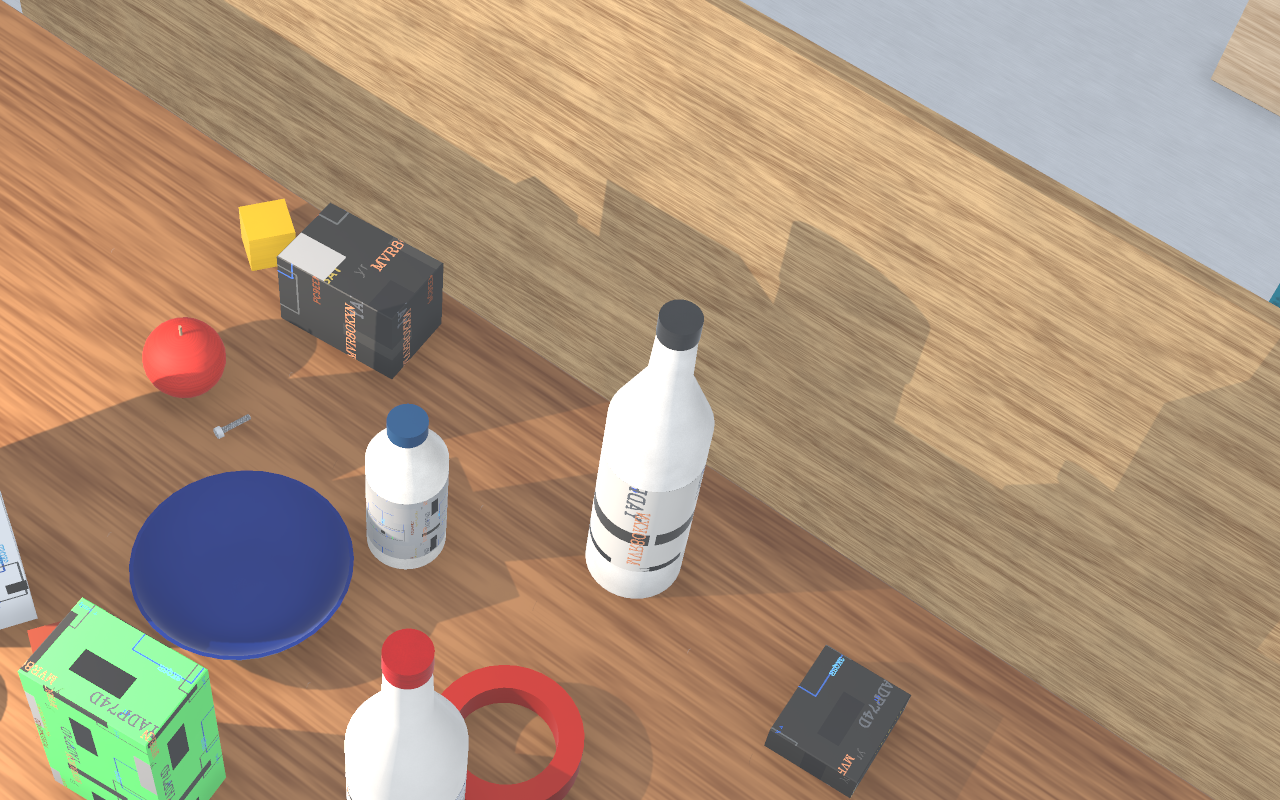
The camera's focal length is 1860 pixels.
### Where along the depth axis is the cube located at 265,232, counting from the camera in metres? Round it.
1.6 m, roughly.

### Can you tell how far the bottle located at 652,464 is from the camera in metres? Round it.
The bottle located at 652,464 sits about 1.3 m away.

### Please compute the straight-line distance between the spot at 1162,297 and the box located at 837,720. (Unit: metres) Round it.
Just about 0.4 m.

